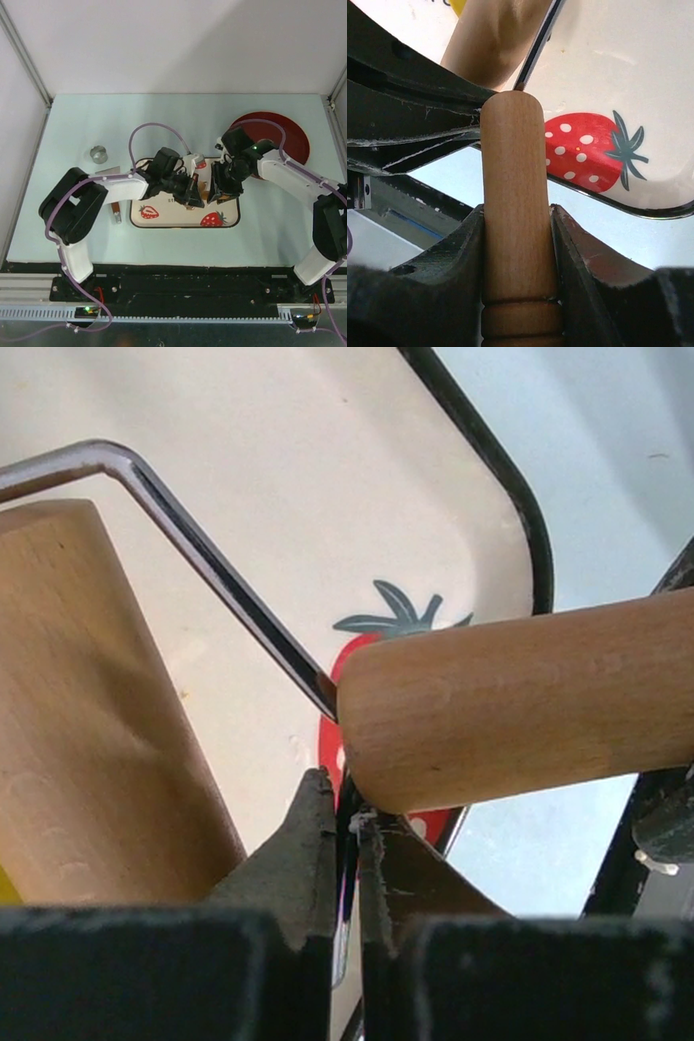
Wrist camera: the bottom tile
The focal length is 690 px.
<question>distance camera the spot at <258, 738>
I need it in centimeters.</question>
<answer>Depth: 18.0 centimeters.</answer>
<question>Is it the tray at pixel <286, 414> or the spot at <496, 683> that's farther from the camera?</question>
<answer>The tray at pixel <286, 414> is deeper.</answer>
<question>How far off is the spot at <496, 683> from the tray at pixel <286, 414>, in centimeters?</question>
<answer>It's about 11.3 centimeters.</answer>
<question>Given the spot at <69, 892> and the spot at <217, 460>, return the one closer to the camera.</question>
<answer>The spot at <69, 892> is nearer the lens.</answer>
<question>How far is the spot at <348, 669> from where the picture was taken, in centimeters?</question>
<answer>10.7 centimeters from the camera.</answer>
<question>Of the two, the spot at <495, 361> and the spot at <640, 547>, which is closest to the camera?</question>
<answer>The spot at <495, 361> is closer to the camera.</answer>
<question>how far the spot at <258, 738> from the spot at <348, 669>
I need it in centimeters.</question>
<answer>Around 7.8 centimeters, point to point.</answer>
